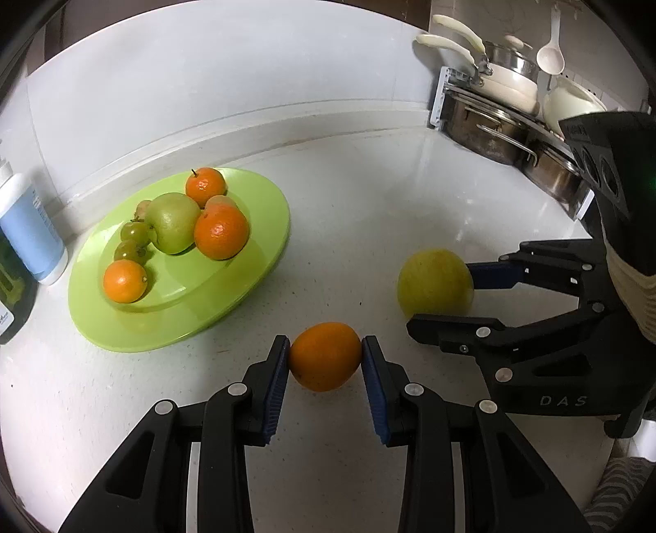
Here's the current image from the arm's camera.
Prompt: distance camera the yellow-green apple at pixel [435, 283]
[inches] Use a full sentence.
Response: The z-distance from the camera to the yellow-green apple at pixel [435, 283] is 5.0 in.

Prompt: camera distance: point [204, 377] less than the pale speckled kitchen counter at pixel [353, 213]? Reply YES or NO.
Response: YES

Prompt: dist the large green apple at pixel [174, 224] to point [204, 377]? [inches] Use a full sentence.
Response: The large green apple at pixel [174, 224] and point [204, 377] sit about 4.3 in from each other.

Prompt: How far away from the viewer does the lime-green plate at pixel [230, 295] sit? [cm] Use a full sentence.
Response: In camera coordinates, the lime-green plate at pixel [230, 295] has a depth of 14.6 cm.

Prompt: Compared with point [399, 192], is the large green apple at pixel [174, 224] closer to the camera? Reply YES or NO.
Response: YES

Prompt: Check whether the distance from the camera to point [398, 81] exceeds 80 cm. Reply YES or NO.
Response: NO

